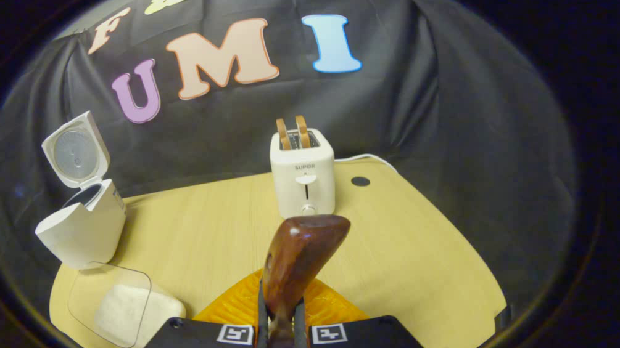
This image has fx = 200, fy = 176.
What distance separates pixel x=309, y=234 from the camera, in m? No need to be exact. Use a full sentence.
Along the camera's viewing axis, pixel x=309, y=234 is 0.07 m out.

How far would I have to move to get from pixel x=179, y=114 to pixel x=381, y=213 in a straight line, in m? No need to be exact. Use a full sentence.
The distance of pixel x=179, y=114 from pixel x=381, y=213 is about 0.72 m.

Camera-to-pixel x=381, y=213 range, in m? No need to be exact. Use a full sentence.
In this image, the depth of pixel x=381, y=213 is roughly 0.41 m.

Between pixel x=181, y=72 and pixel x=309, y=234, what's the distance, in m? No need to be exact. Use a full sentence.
Measured in 3D, the distance from pixel x=181, y=72 to pixel x=309, y=234 is 0.74 m.

